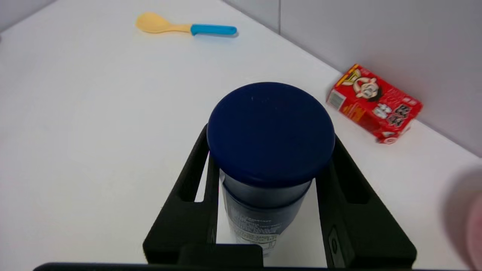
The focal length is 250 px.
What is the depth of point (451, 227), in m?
0.248
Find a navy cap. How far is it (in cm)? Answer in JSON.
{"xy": [270, 131], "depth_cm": 10.8}
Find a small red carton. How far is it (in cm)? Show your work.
Location: (372, 103)
Edges: (337, 81), (409, 128)
Size in pixels = sqrt((409 - 337)**2 + (128 - 81)**2) = 86 px
Physical size ~ 9.6 cm
Distance = focal length * physical size / size in pixels = 250 * 9.6 / 86 = 27.9 cm
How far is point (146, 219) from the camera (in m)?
0.280
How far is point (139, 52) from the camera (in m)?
0.414
